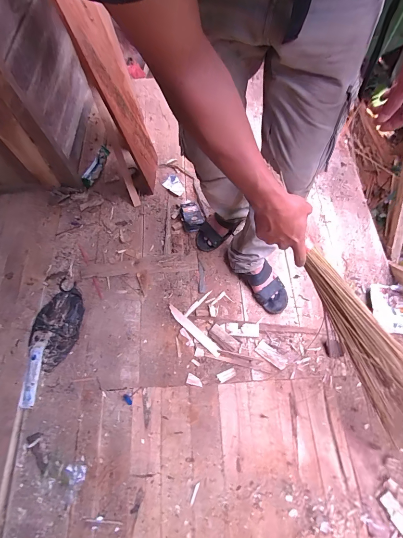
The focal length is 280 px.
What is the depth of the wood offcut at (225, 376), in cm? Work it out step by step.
Opposite edges: (217, 379), (235, 371)
Real size ≈ 6.2 cm
Size in the image = √((235 − 217)² + (379 − 371)²) = 20 px
Distance = focal length × real size ÷ size in the image = 280 × 6.2 ÷ 20 = 86.8 cm
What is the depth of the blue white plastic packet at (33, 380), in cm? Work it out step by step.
Opposite edges: (39, 342), (25, 409)
Real size ≈ 21.6 cm
Size in the image = √((39 − 25)² + (409 − 342)²) = 68 px
Distance = focal length × real size ÷ size in the image = 280 × 21.6 ÷ 68 = 88.9 cm
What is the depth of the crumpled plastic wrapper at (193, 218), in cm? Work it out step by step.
Opposite edges: (189, 200), (189, 232)
Real size ≈ 12.3 cm
Size in the image = 232 − 200 = 32 px
Distance = focal length × real size ÷ size in the image = 280 × 12.3 ÷ 32 = 107.6 cm
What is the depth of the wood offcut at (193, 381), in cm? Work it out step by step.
Opposite edges: (186, 381), (202, 385)
Real size ≈ 5.3 cm
Size in the image = √((202 − 186)² + (385 − 381)²) = 16 px
Distance = focal length × real size ÷ size in the image = 280 × 5.3 ÷ 16 = 92.8 cm
